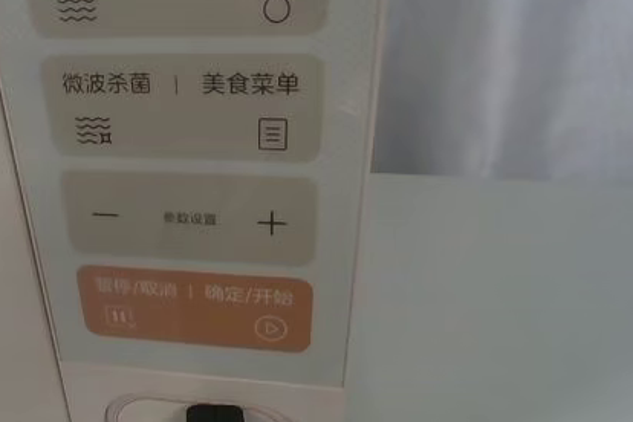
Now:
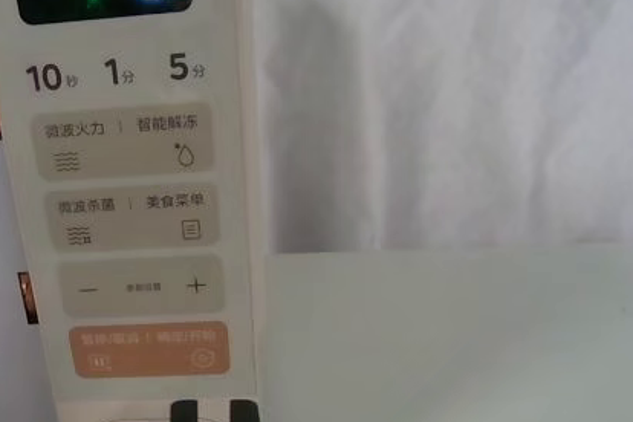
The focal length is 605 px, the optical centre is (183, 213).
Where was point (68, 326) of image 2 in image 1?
[75, 263]
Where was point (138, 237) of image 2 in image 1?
[186, 141]
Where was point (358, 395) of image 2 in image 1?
[464, 368]
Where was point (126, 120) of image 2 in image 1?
out of view
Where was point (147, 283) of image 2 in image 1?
[196, 213]
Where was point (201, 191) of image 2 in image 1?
[295, 71]
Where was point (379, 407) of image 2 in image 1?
[493, 389]
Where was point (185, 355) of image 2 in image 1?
[245, 321]
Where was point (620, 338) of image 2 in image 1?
out of view
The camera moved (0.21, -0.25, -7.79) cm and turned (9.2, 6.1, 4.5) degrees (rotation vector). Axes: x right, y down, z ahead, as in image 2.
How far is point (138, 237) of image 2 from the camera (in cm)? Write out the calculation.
Match in image 1: (186, 141)
Lens distortion: small
Without the rotation = (186, 141) rotated by (-9.2, -6.1, -4.5) degrees = (120, 241)
Disparity in x = 120 - 138 = -18 px
Pixels from centre = 120 - 183 = -63 px
Depth = (focal length × move right - pixels from centre × move ahead) / disparity = (605 × 0.21 - (-63) × (-7.79)) / (-18) = (127.05 - 490.77) / (-18) = -363.72 / (-18) = 20.2 cm
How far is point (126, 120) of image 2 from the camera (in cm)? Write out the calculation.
Match in image 1: out of view, so can't triangulate
Depth ≈ 19.2 cm
